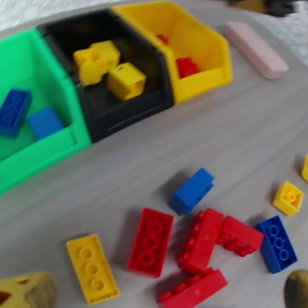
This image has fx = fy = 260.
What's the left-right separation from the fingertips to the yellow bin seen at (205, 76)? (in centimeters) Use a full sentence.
The left/right gap between the gripper fingers and the yellow bin seen at (205, 76) measures 5.5 centimeters to the right.
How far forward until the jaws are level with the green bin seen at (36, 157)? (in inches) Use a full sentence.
The gripper's remaining advance to be level with the green bin seen at (36, 157) is 6.2 inches.
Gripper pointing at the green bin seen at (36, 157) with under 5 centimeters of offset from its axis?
no
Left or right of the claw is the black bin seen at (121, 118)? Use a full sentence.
From the hand's current position, the black bin seen at (121, 118) is to the left.
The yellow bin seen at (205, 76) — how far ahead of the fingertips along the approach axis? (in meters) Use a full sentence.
The forward distance from the fingertips along the gripper's pointing direction to the yellow bin seen at (205, 76) is 0.308 meters.
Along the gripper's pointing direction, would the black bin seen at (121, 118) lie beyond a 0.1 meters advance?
yes
